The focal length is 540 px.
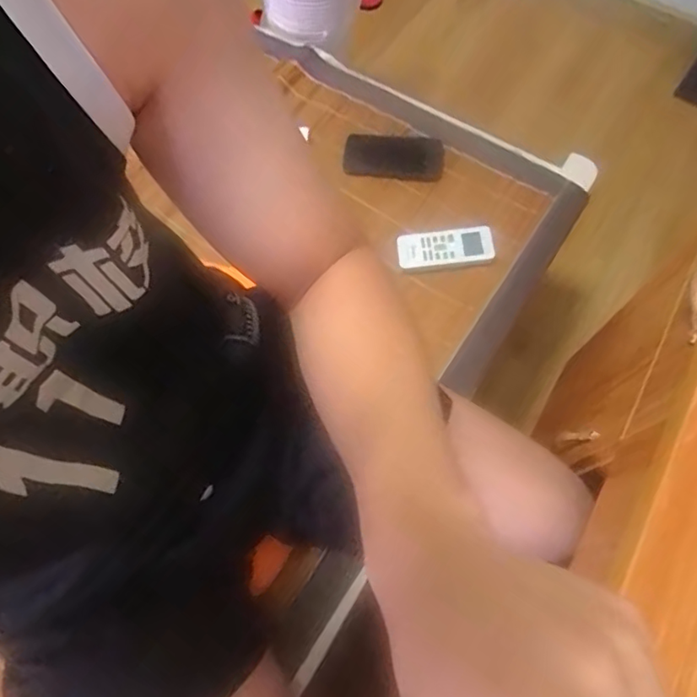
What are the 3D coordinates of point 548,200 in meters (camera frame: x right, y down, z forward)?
(0.283, -0.209, 0.763)

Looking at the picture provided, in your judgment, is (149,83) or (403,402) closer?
(149,83)

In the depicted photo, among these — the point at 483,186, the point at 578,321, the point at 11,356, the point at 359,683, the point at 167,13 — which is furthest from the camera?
the point at 578,321

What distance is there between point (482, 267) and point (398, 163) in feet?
0.731

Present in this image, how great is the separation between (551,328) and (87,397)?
3.500ft

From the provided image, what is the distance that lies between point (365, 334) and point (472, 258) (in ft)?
1.558

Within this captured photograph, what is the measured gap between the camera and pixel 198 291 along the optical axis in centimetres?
52.4

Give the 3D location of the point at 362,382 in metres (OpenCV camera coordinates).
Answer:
(0.008, 0.019, 0.299)

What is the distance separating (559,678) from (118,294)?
284 mm

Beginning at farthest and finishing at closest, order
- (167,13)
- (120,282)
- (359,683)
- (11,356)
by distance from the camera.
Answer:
(359,683), (120,282), (11,356), (167,13)

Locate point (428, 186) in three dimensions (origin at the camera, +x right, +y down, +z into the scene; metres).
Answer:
(0.120, -0.243, 0.810)

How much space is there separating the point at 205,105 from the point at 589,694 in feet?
0.917

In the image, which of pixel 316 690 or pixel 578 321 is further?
pixel 578 321

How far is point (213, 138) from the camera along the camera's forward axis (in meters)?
0.283

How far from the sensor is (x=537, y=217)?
2.516ft

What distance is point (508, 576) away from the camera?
191 millimetres

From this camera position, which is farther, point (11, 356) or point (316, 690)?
point (316, 690)

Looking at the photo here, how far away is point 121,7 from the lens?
22.8cm

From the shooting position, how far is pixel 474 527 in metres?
0.219

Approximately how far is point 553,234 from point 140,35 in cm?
69.7

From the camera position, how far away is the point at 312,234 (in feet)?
1.080

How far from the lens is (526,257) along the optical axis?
824mm

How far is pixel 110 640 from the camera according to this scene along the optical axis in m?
0.477
